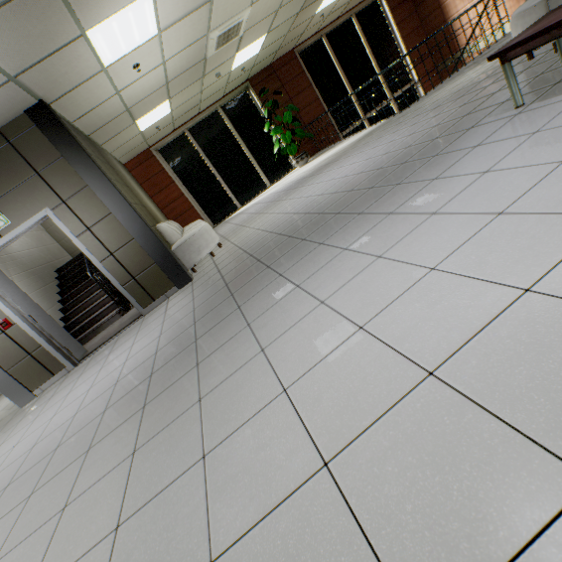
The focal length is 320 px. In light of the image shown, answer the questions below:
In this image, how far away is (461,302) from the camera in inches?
53.8

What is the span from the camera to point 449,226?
6.36 feet

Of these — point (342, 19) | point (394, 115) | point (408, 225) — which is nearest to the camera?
point (408, 225)

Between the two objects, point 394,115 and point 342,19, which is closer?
point 394,115

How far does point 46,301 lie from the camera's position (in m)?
7.46

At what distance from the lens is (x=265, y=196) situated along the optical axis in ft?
33.0

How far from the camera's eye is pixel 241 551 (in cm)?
104

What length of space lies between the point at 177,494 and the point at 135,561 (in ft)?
0.83

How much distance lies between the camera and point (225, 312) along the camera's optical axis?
3.10 metres

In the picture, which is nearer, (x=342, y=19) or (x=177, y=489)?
(x=177, y=489)

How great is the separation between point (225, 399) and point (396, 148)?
14.0ft

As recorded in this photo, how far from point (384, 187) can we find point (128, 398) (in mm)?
3217

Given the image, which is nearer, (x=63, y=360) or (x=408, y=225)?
(x=408, y=225)

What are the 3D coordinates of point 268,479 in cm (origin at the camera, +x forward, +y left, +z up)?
(121, 5, -76)

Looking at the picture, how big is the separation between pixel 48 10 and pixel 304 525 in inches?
189

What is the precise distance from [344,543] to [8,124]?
20.0 ft

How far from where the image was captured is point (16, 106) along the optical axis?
168 inches

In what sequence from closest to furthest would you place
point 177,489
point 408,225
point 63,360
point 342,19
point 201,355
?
point 177,489 → point 408,225 → point 201,355 → point 63,360 → point 342,19

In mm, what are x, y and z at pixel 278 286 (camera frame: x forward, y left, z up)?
(2830, 20, -49)

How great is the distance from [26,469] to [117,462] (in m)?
1.59

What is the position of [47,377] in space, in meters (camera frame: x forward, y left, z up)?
(5.25, 3.85, -1.60)

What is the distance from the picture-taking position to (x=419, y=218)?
227 cm

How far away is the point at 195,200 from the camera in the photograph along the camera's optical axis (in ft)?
37.1
